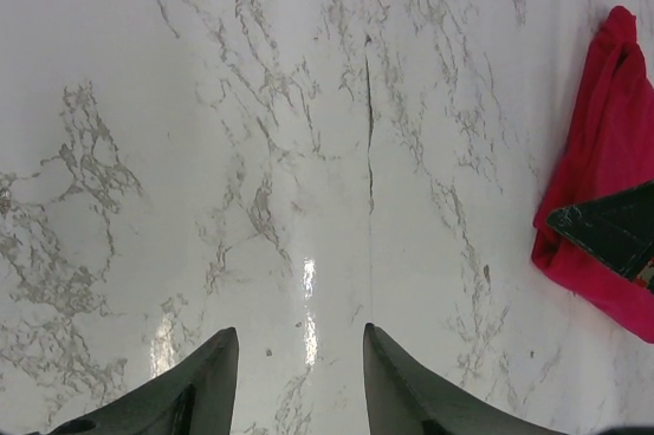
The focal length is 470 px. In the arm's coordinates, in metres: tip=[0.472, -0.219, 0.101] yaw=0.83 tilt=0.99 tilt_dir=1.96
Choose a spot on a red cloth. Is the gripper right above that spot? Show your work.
Red cloth: pixel (621, 137)
Going straight down, the gripper lands at: (202, 317)
Offset right in the image ≈ 0.334 m
Offset up in the image ≈ 0.127 m
Image right, in the arm's axes = (cos(yaw), sin(yaw)) = (cos(0.83), sin(0.83)) = (0.675, 0.738)
Image up, in the arm's axes = (-sin(yaw), cos(yaw)) = (-0.738, 0.675)
Move = offset right · image right + offset up · image up = 0.334 · (0.675, 0.738) + 0.127 · (-0.738, 0.675) = (0.132, 0.332) m
Goal = tip + move = (0.472, -0.219) + (0.132, 0.332) = (0.604, 0.113) m
Length of the move = √(0.132² + 0.332²) = 0.357 m
Lined up (within 0.02 m)? 0.357 ≥ 0.02, so no
